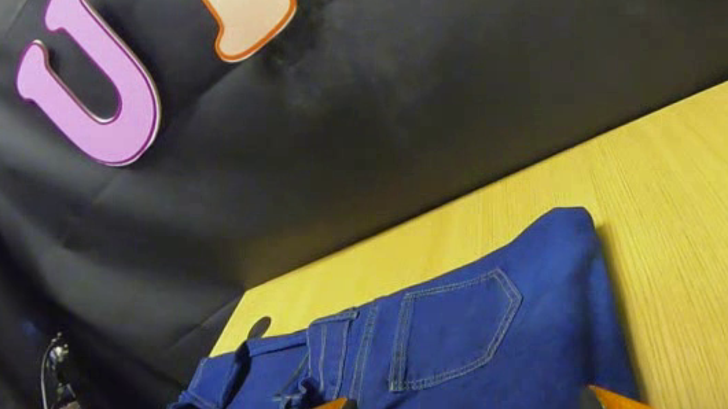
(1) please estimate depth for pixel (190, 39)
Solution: 20 inches.
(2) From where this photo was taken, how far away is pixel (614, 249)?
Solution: 13 inches.
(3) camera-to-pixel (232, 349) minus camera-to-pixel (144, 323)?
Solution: -6 inches.
